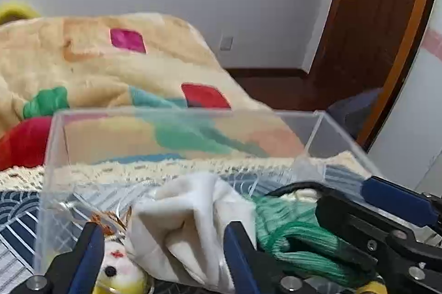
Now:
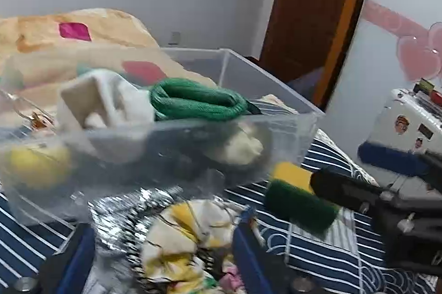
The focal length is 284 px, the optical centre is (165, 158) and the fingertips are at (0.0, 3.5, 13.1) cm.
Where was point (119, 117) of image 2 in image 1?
[216, 252]
